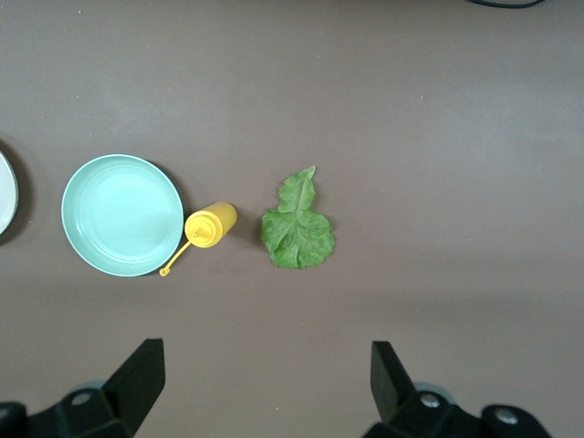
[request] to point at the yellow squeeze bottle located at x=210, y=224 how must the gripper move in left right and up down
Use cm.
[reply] left 9.0; up 2.4
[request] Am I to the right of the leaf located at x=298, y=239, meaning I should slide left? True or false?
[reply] false
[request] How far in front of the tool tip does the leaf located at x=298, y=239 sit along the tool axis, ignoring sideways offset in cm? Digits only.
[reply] 41.3
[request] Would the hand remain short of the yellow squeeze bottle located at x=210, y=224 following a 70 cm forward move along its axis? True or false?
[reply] false
